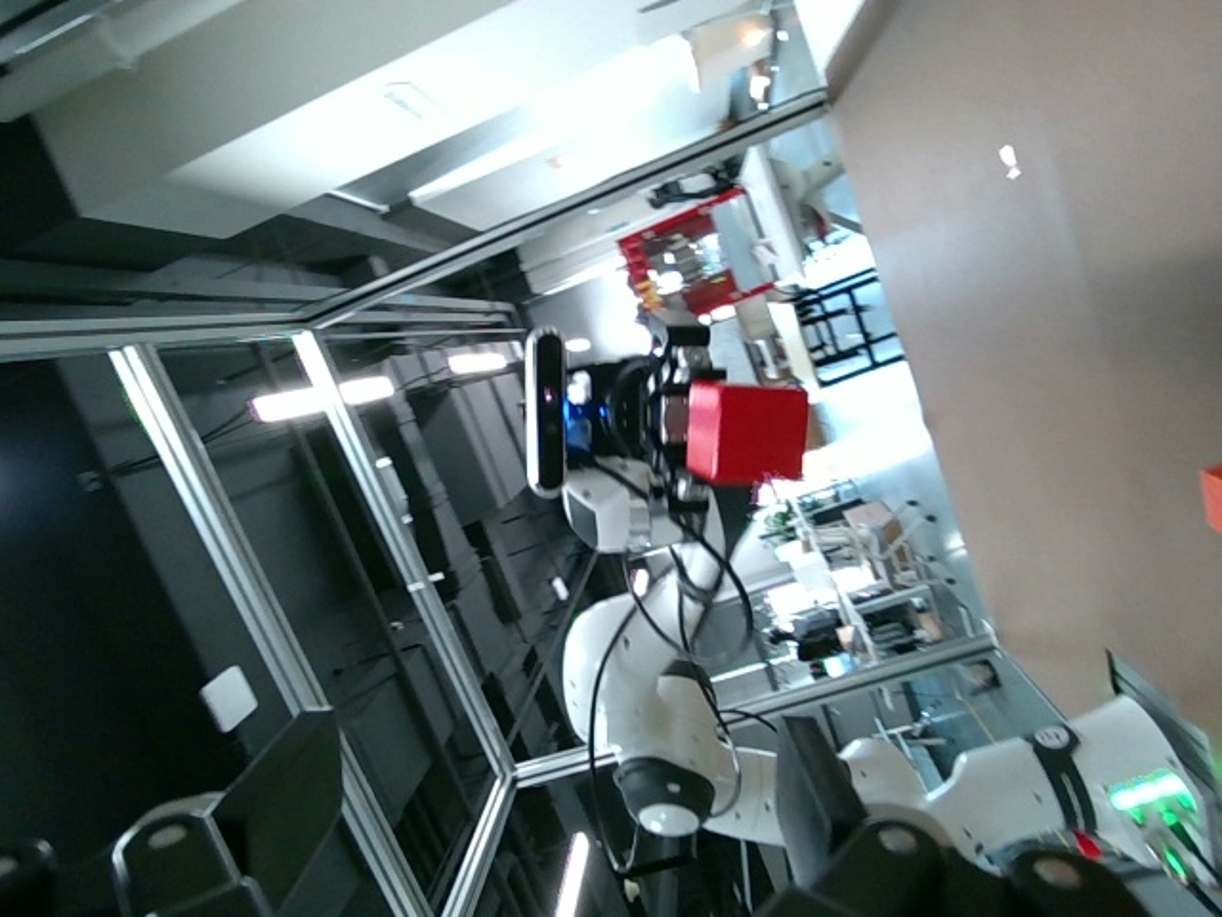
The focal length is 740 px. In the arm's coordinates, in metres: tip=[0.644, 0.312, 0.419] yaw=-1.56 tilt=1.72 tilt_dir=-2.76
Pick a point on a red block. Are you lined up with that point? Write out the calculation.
Red block: pixel (747, 432)
Where the gripper would land if lowered vertically: right of the picture
Error right in the picture ≈ 0.061 m, after correcting for the viewing angle (in raw pixels, the point is left of the landing spot)
Error up in the picture ≈ -0.209 m
Picture right, in the arm's axes = (cos(yaw), sin(yaw)) = (cos(-1.56), sin(-1.56)) = (0.011, -1.000)
Picture up, in the arm's axes = (-sin(yaw), cos(yaw)) = (1.000, 0.011)
Move = error right × picture right + error up × picture up = 0.061 × (0.011, -1.000) + (-0.209) × (1.000, 0.011) = (-0.208, -0.063) m
New position = tip + move = (0.644, 0.312) + (-0.208, -0.063) = (0.436, 0.249) m
Length of the move = √((-0.208)² + (-0.063)²) = 0.217 m
Lined up (within 0.02 m)? 0.217 ≥ 0.02, so no
